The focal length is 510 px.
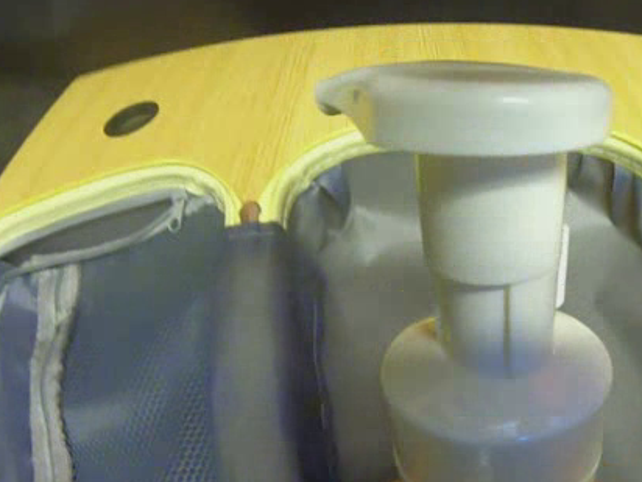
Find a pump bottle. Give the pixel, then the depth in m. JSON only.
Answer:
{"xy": [496, 420], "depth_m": 0.074}

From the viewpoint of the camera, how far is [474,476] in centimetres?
7.8

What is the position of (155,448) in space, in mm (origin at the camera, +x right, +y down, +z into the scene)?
(-78, 93, 188)

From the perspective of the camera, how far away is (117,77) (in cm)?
52.2

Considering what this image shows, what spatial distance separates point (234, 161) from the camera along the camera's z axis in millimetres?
379

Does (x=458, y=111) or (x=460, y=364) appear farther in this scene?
(x=460, y=364)

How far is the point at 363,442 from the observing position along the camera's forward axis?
20.1cm

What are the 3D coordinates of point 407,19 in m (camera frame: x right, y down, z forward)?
(0.071, -0.265, 0.476)

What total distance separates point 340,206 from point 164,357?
0.14 meters

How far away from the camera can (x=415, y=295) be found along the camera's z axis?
10.08 inches

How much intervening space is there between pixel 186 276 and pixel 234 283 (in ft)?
0.16

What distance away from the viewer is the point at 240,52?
50.2 cm

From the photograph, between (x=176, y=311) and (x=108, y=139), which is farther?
(x=108, y=139)

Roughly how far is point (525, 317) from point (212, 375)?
132mm

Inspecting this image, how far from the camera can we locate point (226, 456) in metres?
0.15

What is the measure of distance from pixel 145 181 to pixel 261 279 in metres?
0.12

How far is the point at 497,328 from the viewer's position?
0.250 feet

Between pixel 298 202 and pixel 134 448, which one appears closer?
pixel 134 448
